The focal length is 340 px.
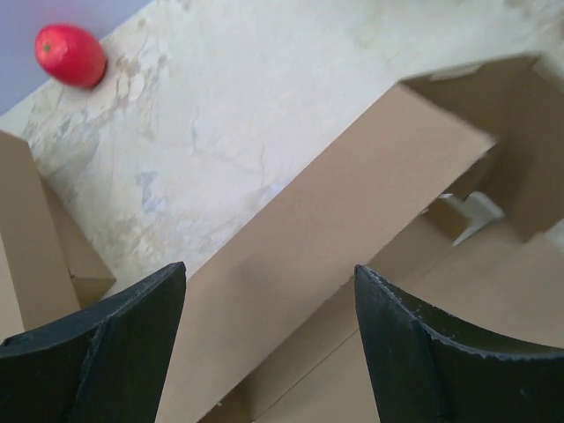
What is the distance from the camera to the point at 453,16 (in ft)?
1.21

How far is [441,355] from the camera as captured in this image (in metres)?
0.07

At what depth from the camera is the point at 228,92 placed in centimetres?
42.0

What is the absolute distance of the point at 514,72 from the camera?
0.553 feet

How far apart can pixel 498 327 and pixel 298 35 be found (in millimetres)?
376

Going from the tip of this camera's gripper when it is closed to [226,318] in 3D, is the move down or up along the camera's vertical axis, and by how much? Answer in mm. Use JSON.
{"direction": "down", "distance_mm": 36}

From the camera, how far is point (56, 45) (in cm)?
42.0

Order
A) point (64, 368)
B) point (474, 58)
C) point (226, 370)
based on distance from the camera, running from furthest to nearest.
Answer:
point (474, 58), point (226, 370), point (64, 368)

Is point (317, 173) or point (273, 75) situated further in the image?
point (273, 75)

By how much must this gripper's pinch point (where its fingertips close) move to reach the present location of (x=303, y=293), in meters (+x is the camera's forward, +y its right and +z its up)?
(0.042, 0.017, -0.019)

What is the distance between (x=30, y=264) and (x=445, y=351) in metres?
0.36

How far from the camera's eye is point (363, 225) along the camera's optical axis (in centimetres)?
18.9

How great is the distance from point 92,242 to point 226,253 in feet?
0.97

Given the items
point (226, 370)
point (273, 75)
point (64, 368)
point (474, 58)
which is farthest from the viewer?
point (273, 75)

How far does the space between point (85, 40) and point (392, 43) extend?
1.260 feet

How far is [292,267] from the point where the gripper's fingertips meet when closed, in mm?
50

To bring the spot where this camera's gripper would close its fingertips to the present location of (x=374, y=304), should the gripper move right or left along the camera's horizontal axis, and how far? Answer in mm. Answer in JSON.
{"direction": "right", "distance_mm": 37}

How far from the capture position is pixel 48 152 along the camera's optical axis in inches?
18.74

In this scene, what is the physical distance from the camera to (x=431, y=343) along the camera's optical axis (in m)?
0.07

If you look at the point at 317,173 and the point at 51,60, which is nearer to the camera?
the point at 317,173

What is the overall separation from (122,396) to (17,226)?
12.29 inches

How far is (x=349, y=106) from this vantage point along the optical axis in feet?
1.23

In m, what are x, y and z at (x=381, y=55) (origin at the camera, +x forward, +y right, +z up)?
(0.379, 0.104, 0.176)

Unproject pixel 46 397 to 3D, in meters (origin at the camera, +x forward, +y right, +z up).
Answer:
(0.062, -0.044, -0.033)

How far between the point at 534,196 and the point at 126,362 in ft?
0.89

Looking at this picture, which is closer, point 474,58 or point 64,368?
point 64,368

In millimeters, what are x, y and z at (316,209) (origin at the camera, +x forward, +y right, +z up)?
(200, 17, 3)
